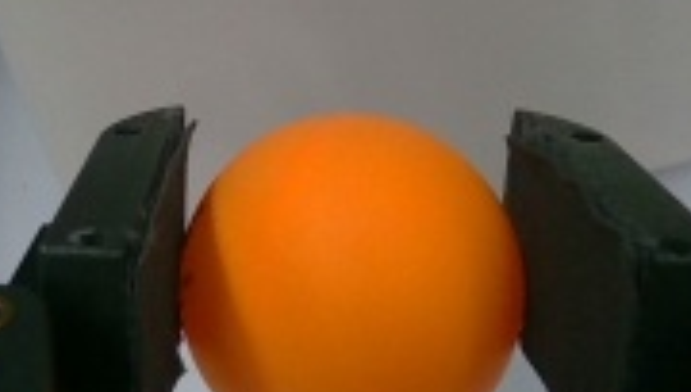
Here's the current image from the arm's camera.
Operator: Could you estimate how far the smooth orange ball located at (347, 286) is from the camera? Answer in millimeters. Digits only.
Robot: 84
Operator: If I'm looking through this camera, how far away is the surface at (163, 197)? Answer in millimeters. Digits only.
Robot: 82
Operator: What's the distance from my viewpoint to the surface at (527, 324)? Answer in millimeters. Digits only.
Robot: 97
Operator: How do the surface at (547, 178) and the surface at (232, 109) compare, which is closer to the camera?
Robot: surface at (547, 178)
